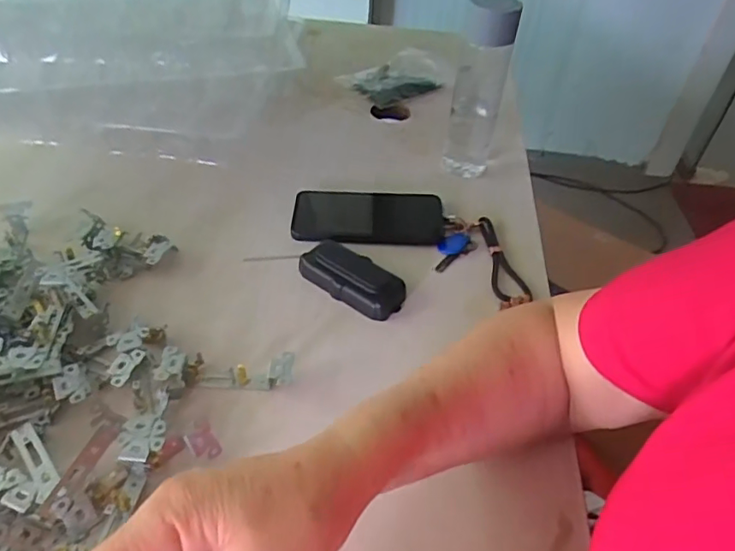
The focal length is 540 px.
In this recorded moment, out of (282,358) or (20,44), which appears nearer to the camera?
(282,358)

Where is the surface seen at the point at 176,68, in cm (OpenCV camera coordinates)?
(-20.0, -21.7, 57.0)

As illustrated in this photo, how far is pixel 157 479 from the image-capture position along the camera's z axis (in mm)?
383

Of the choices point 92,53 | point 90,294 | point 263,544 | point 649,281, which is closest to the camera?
point 263,544

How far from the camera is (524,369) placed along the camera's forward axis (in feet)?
1.179

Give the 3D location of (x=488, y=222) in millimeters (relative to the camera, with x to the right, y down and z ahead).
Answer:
(139, -62, 625)

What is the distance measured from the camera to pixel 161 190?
586mm

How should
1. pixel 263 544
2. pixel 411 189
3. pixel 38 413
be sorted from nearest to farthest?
pixel 263 544
pixel 38 413
pixel 411 189

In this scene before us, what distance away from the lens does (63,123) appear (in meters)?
0.552

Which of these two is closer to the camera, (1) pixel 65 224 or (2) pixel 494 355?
(2) pixel 494 355

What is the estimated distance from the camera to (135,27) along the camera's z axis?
52.9 cm

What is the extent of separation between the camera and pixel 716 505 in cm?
22.8

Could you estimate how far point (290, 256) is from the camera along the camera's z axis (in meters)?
0.588

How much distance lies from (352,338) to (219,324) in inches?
4.76

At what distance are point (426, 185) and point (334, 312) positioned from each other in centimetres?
23.3

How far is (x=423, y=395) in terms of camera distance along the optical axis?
31.8 cm

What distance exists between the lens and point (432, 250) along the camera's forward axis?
1.945ft

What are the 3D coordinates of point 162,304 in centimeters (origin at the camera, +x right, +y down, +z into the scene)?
(-18.9, 2.6, 49.9)

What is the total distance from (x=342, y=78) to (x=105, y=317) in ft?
1.911

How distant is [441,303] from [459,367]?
188 millimetres

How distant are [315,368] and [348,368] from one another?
0.093ft

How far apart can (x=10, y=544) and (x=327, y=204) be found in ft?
1.405

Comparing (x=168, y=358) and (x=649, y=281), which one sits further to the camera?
(x=168, y=358)
